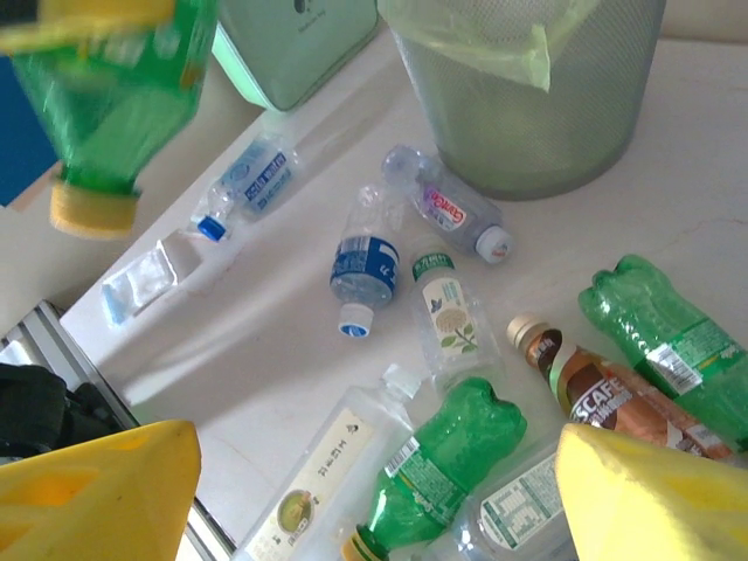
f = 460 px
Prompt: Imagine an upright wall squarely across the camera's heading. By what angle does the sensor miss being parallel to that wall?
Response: about 52°

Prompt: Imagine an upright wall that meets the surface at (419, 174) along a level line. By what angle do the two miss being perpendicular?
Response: about 5°

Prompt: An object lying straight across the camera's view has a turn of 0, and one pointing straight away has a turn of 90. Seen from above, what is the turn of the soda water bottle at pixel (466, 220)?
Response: about 58°

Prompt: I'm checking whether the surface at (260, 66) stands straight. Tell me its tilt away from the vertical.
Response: about 1°

